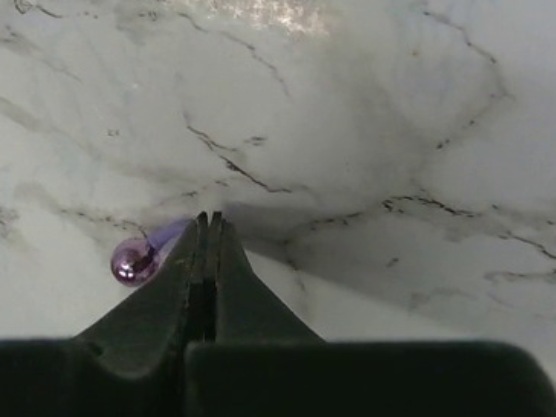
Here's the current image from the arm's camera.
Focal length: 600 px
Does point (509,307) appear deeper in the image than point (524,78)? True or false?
true
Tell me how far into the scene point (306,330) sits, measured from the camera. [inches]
3.3 inches
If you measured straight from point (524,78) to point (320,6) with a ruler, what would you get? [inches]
1.6 inches
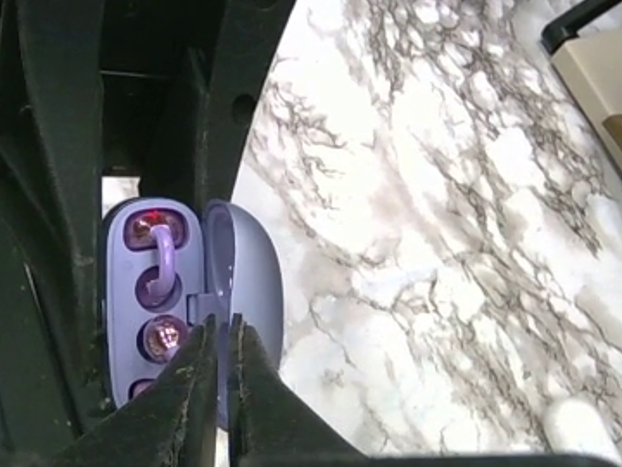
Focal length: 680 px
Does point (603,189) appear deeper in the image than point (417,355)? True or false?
true
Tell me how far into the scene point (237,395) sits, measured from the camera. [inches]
4.0 inches
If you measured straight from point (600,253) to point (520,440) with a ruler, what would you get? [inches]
6.6 inches
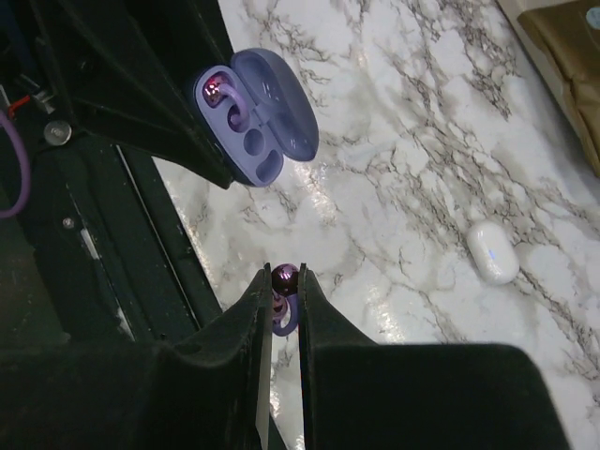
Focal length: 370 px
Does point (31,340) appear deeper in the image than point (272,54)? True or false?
true
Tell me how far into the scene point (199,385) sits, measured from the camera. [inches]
1.9 inches
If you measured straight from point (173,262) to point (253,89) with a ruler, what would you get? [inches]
10.5 inches
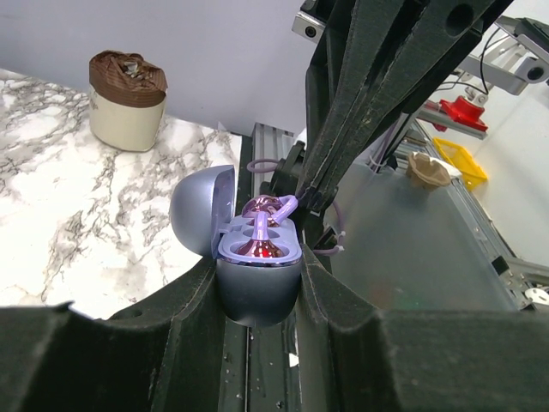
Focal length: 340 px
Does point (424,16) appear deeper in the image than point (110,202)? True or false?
false
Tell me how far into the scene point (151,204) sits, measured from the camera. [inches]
19.5 inches
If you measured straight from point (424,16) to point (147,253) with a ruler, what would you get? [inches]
16.0 inches
